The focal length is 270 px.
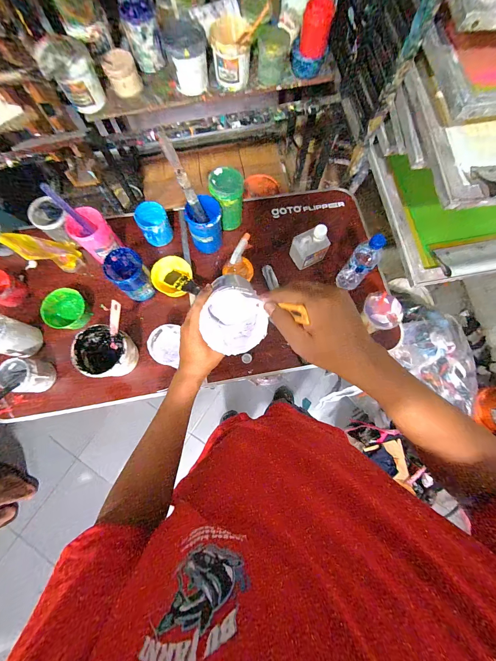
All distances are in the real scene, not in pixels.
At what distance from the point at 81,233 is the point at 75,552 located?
722 mm

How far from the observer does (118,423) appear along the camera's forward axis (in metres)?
1.29

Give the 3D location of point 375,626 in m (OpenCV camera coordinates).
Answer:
(0.147, 0.341, 0.311)

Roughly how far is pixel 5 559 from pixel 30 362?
1.17m

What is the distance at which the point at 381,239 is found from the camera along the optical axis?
616 millimetres

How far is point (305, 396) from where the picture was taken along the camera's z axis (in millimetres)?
1423

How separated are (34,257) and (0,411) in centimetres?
42.7

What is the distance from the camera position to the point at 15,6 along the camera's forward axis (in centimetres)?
68.2

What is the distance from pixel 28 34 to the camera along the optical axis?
72.8 centimetres

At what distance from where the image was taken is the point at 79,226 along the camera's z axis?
728mm

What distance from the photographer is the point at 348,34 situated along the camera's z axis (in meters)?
0.81

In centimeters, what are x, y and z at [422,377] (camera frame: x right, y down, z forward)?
(69.7, 18.8, 107.4)

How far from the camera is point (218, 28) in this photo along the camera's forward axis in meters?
0.78

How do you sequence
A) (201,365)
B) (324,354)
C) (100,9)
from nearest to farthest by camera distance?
(324,354)
(201,365)
(100,9)

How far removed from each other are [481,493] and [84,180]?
3.879 ft

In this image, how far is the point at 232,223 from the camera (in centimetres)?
84.4

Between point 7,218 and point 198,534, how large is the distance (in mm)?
1380

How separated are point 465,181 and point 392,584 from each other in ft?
2.43

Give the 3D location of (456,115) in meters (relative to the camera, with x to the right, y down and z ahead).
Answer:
(0.417, -0.429, 0.538)

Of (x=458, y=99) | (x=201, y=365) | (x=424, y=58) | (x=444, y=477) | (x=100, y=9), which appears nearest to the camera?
(x=444, y=477)

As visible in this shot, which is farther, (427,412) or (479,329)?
(479,329)

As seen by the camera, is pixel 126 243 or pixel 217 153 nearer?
pixel 126 243
